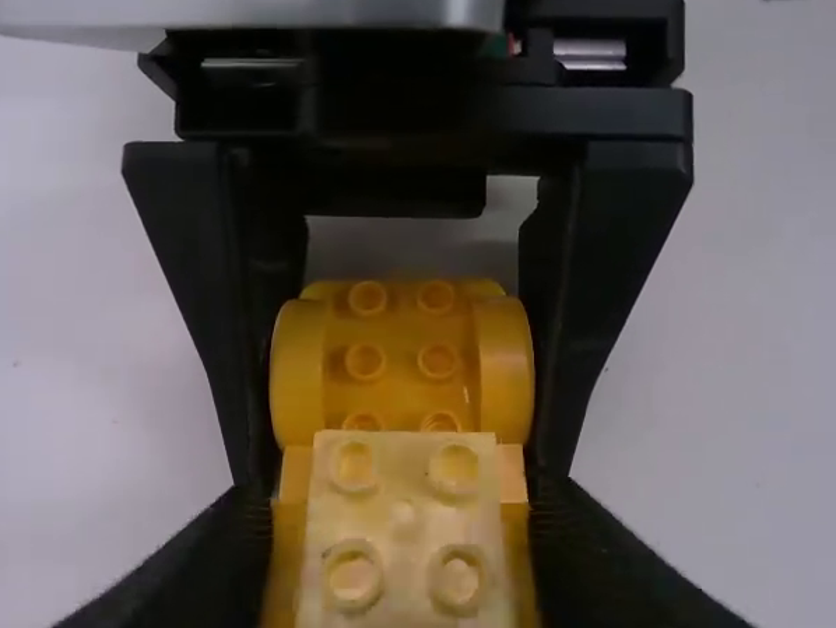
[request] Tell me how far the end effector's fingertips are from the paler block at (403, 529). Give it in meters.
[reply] Around 0.006 m
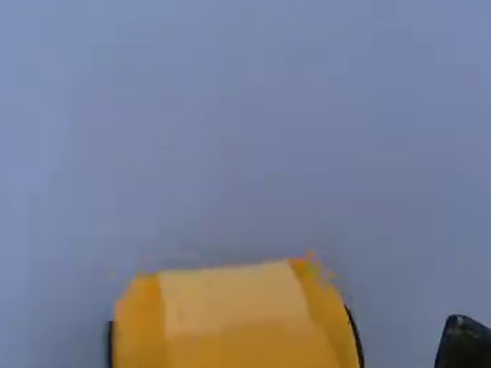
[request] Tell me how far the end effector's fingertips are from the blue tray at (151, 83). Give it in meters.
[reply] Around 0.090 m
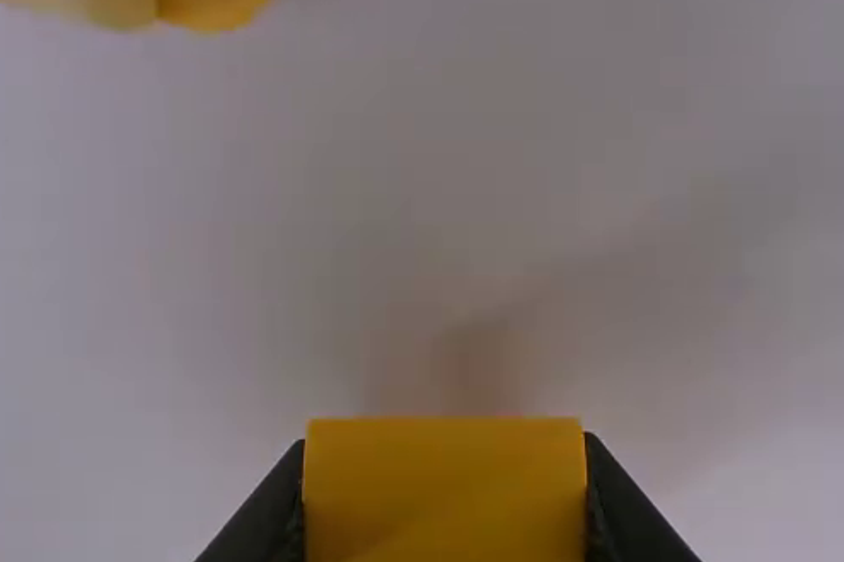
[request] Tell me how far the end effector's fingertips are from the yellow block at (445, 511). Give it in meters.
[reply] Around 0.023 m
